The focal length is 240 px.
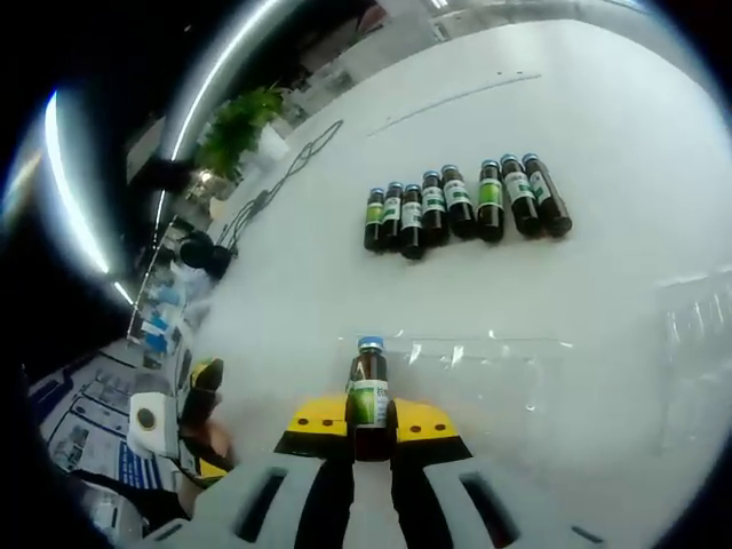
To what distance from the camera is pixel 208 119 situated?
130.84 inches

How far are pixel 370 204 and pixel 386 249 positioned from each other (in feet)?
0.16

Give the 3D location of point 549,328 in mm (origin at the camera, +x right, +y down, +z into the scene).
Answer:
(90, 25, 104)

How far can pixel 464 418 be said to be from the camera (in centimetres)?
11.0

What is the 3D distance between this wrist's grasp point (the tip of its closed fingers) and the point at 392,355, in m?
0.03

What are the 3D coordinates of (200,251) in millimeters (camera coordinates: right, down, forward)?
(-417, -71, 452)

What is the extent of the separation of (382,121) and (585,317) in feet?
1.31

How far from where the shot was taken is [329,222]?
0.28 m

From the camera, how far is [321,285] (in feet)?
0.78

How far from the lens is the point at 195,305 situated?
1.569ft

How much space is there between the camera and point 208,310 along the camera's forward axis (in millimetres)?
486

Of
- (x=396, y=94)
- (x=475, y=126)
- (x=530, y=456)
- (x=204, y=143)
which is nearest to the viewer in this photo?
(x=530, y=456)

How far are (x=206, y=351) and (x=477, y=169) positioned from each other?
55.3 cm

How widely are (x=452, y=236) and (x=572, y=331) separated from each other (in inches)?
4.16

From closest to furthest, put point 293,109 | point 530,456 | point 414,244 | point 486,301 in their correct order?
1. point 530,456
2. point 486,301
3. point 414,244
4. point 293,109

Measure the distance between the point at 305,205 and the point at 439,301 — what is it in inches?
11.29

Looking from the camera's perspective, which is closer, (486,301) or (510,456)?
(510,456)

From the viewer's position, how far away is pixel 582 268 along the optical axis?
10.2cm

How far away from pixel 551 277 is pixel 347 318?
15.3 centimetres

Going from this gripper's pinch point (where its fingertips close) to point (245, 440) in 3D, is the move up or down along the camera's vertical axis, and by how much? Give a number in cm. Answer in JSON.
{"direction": "down", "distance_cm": 13.4}

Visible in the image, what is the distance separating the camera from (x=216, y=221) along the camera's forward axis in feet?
3.69

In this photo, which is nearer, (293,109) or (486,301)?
(486,301)

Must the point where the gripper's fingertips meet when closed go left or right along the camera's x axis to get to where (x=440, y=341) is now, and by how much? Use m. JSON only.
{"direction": "right", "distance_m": 0.026}

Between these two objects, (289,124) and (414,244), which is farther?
(289,124)

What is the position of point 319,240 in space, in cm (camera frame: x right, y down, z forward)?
(-7.0, -4.8, 27.8)

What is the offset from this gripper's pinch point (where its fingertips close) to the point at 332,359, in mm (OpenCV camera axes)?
(-49, 8, 58)

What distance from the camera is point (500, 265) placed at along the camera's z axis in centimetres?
13.7
